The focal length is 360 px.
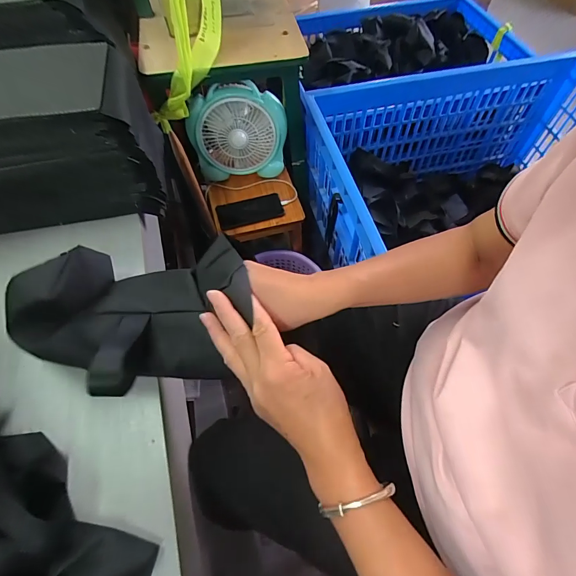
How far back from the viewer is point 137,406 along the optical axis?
0.399m

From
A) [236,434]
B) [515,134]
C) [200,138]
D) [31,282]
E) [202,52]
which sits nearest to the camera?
[31,282]

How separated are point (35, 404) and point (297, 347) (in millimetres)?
295

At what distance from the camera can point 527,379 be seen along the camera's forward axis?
0.244 meters

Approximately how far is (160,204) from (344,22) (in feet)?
3.975

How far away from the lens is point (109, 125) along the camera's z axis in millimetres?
424

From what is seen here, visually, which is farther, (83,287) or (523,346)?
(83,287)

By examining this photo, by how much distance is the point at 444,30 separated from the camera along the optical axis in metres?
1.243

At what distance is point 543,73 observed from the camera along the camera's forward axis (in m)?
0.979

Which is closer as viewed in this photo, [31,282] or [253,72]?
[31,282]

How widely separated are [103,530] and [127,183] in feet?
1.285

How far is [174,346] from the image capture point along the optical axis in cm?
35.3

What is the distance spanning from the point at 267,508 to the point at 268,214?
82.4 cm

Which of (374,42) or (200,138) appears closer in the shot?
(200,138)

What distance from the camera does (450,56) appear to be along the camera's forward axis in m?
1.263

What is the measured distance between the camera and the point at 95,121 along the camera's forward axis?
1.366 ft

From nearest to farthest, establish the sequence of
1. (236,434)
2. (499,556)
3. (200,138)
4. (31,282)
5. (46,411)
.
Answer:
(499,556), (31,282), (46,411), (236,434), (200,138)

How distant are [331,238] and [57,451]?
0.782 metres

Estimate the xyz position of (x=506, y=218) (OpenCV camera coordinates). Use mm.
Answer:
(201, -64, 325)

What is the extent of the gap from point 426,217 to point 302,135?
0.444 meters

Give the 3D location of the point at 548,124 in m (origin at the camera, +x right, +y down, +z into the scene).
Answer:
(0.821, -0.516, 1.099)

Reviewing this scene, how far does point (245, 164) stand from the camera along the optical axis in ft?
3.047

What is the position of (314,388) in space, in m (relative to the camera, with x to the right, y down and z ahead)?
(0.021, 0.080, 0.289)
